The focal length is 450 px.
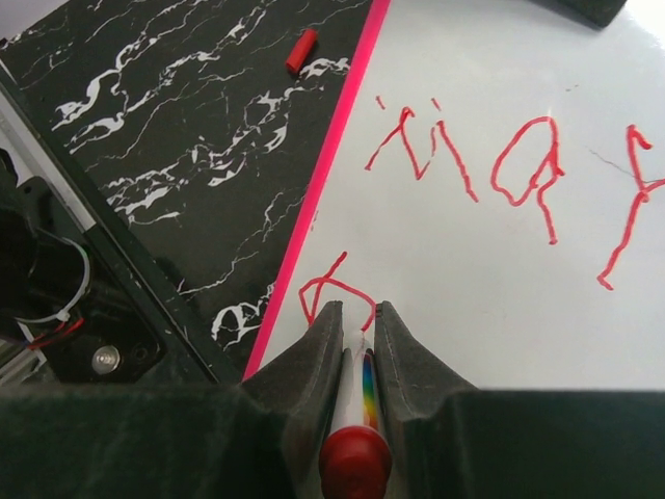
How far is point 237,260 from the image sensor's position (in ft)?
1.12

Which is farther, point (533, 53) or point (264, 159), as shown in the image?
point (264, 159)

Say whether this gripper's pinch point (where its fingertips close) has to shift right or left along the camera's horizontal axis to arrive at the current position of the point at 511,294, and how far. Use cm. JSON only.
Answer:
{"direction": "right", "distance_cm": 6.2}

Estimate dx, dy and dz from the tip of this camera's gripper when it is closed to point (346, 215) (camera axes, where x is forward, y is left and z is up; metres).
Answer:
(0.019, -0.003, 0.032)

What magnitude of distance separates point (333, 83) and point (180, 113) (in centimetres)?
13.3

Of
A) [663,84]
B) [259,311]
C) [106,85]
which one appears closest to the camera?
[663,84]

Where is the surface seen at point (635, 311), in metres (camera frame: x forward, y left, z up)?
(0.149, -0.106, -0.022)

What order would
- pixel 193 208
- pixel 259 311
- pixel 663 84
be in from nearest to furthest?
pixel 663 84, pixel 259 311, pixel 193 208

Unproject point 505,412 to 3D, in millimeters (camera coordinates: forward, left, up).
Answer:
(32, -13, -12)

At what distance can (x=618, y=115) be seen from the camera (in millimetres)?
135

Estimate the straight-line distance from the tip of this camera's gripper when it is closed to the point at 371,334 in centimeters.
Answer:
3.5

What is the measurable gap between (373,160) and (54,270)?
0.821ft

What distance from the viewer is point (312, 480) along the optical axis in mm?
65

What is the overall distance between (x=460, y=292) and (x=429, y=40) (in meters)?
0.09

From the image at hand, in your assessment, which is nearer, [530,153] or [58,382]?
[530,153]

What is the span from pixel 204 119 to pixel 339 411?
349 mm

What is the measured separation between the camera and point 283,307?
7.34 inches

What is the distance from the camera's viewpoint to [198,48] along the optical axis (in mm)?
418

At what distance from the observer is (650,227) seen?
141 mm

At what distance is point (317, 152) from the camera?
36.2 centimetres

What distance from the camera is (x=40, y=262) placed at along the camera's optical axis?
0.29 m

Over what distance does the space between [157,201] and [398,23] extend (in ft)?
0.91

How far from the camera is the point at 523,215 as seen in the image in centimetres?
15.1

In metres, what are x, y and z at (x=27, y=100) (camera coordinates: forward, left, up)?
(0.429, 0.278, 0.136)

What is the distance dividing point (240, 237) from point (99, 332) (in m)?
0.12

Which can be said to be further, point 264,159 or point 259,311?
point 264,159

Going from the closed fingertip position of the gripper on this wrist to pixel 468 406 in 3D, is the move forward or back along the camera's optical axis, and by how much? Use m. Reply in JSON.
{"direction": "back", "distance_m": 0.116}
